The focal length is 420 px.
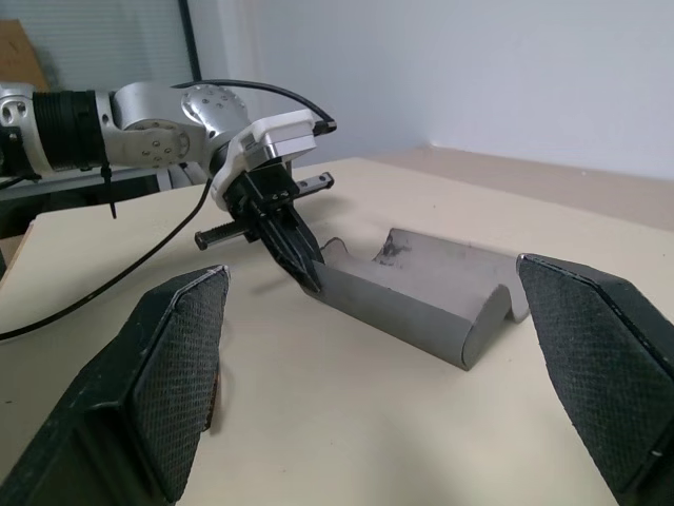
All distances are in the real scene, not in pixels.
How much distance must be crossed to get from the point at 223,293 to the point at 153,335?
28 mm

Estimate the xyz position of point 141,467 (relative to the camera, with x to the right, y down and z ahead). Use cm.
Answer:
(-2.8, 3.2, 6.2)

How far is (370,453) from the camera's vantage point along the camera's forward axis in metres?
0.19

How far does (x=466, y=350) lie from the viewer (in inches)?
9.07

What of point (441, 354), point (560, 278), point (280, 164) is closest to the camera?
point (560, 278)

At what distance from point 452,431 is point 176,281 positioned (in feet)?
0.56

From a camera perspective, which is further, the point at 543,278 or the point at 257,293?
the point at 257,293

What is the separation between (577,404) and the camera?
78 millimetres

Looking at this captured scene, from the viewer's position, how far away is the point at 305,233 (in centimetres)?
33.8

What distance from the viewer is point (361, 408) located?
218mm

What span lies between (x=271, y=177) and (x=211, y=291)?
249mm

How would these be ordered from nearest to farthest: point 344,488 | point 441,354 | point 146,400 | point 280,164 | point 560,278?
point 146,400, point 560,278, point 344,488, point 441,354, point 280,164

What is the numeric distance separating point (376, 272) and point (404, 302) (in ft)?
0.31

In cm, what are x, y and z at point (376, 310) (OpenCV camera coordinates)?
(2.9, 3.9, 27.2)

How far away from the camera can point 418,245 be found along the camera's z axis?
1.164 ft

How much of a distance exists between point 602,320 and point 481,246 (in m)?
0.34

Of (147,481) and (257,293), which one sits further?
(257,293)

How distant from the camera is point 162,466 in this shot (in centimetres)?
6.4

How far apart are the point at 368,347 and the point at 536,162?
0.58m

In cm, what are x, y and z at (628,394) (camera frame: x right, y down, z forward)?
(4.7, 2.3, 6.5)

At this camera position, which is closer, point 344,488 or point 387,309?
point 344,488

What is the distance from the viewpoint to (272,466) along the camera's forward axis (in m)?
0.19

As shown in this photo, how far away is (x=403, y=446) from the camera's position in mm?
194
